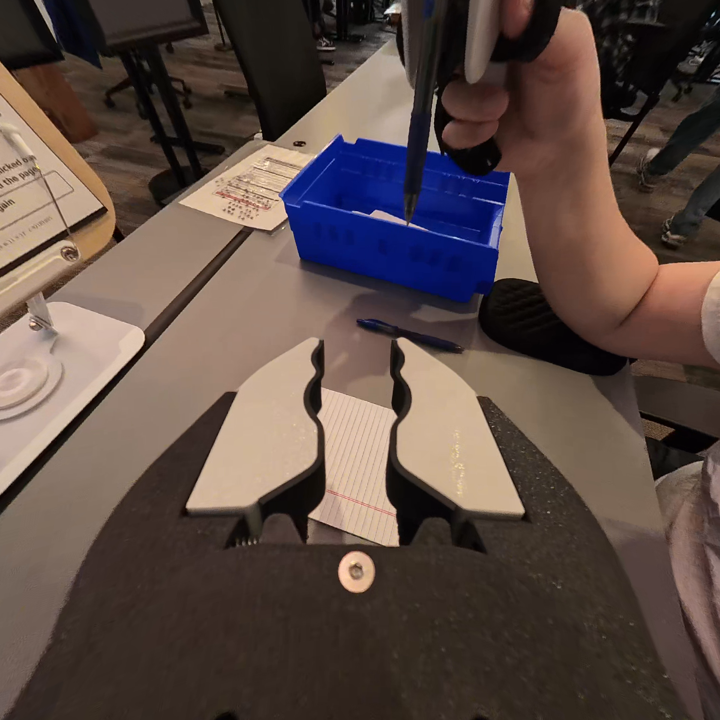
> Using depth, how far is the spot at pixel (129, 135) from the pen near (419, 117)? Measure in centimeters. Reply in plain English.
The vector from the spot at pixel (129, 135) to the pen near (419, 117) has a length of 309.0 cm.
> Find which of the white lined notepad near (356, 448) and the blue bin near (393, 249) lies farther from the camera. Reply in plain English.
Measured from the camera, the farther of the white lined notepad near (356, 448) and the blue bin near (393, 249) is the blue bin.
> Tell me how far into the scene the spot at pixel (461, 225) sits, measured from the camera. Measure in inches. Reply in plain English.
The z-distance from the camera to the spot at pixel (461, 225) is 20.9 in.
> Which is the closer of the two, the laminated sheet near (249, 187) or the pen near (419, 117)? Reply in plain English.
Weighing the laminated sheet near (249, 187) against the pen near (419, 117) for camera distance, the nearer is the pen.
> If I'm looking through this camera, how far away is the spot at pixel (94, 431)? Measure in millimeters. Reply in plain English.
The spot at pixel (94, 431) has a depth from the camera of 309 mm.
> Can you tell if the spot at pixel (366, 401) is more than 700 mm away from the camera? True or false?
false
